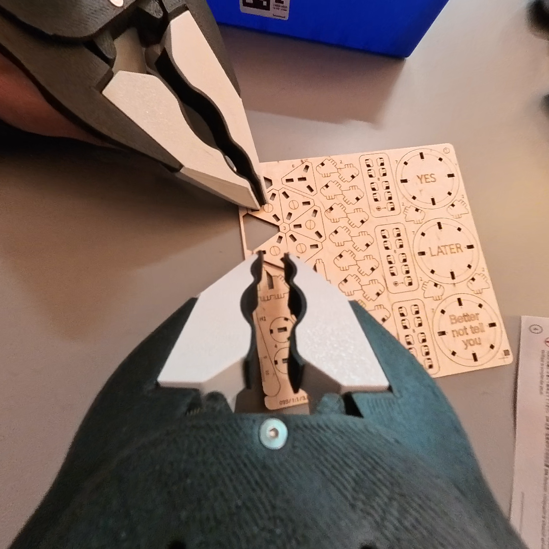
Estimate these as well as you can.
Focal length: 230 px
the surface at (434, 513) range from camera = 40 mm
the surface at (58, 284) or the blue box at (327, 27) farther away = the blue box at (327, 27)
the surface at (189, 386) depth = 63 mm
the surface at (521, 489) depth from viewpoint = 156 mm
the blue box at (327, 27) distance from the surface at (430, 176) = 150 mm
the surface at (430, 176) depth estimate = 193 mm
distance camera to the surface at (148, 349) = 73 mm
